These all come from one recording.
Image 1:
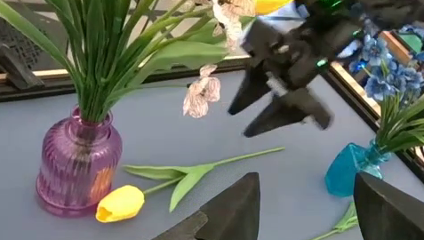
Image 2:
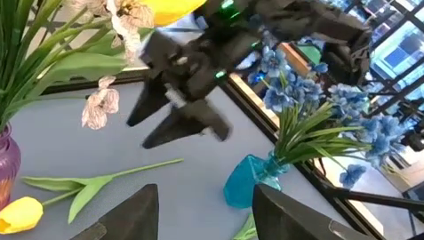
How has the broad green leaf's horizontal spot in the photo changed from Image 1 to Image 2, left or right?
left

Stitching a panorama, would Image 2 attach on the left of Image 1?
no

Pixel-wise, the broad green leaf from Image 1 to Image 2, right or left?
left

